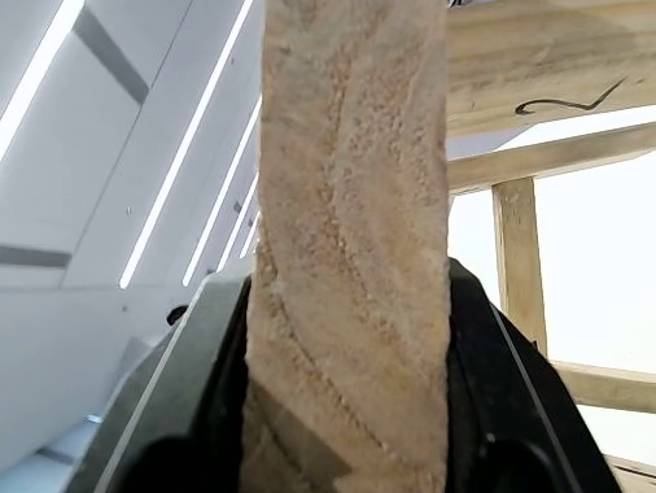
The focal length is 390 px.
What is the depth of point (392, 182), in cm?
6.4
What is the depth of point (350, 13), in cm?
6.7
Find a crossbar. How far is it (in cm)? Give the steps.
Location: (554, 160)
Edge pixels: (553, 140), (560, 172)
Size in the image = sqrt((560 - 553)**2 + (172 - 140)**2) = 33 px
Real size ~ 1.5 cm
Depth = focal length * real size / size in the image = 390 * 1.5 / 33 = 17.7 cm
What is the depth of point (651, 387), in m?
0.234
